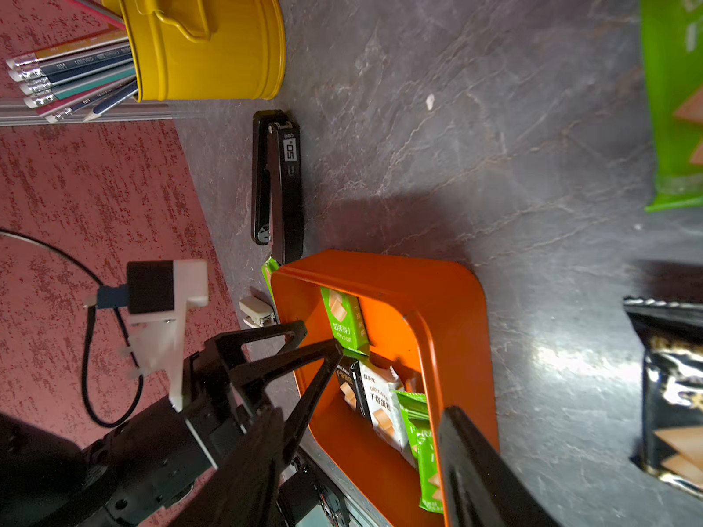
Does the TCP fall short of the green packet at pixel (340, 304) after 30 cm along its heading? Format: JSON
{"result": false}
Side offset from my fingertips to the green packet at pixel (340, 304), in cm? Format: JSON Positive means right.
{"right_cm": -1.8}
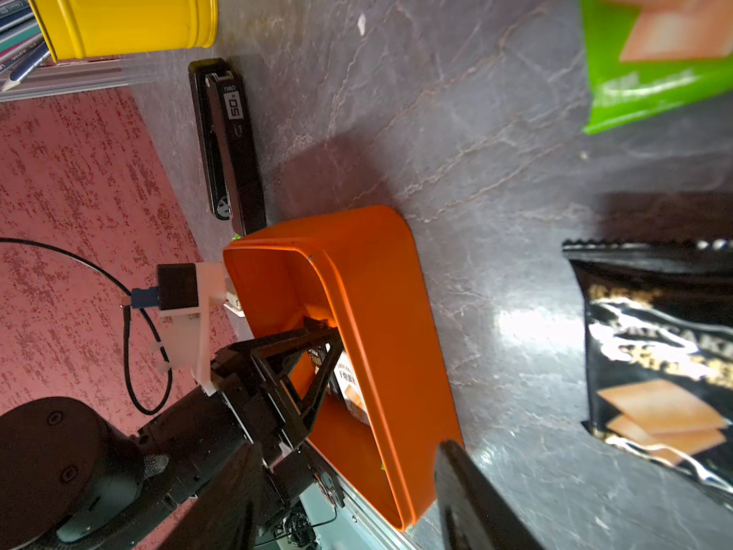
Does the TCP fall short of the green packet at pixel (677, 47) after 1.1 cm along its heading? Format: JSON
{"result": true}
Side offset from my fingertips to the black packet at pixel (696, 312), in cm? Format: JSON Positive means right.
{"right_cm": 9.3}
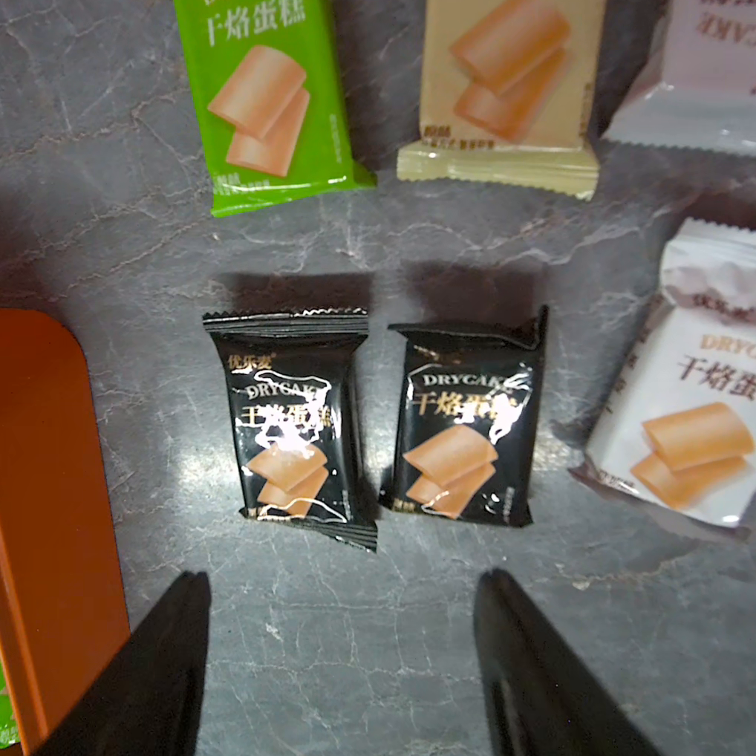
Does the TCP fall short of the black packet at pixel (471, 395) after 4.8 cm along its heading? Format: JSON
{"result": true}
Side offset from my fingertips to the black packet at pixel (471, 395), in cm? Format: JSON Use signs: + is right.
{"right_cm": 4.1}
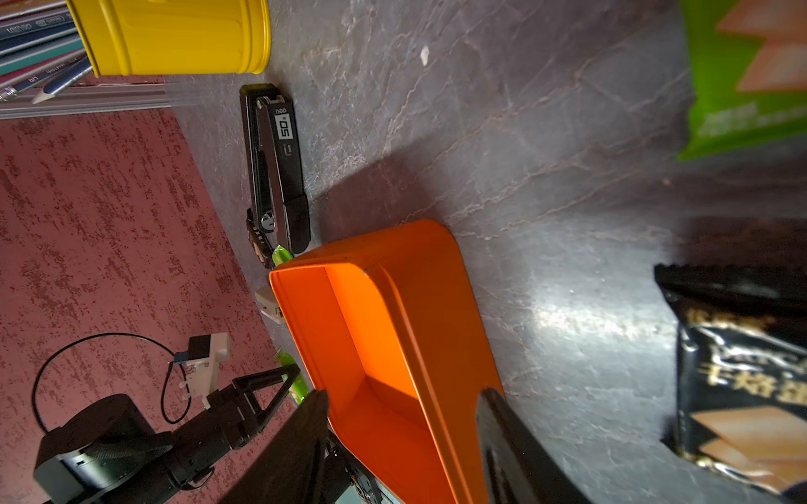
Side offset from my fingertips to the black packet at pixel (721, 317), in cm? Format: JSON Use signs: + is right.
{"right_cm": 9.5}
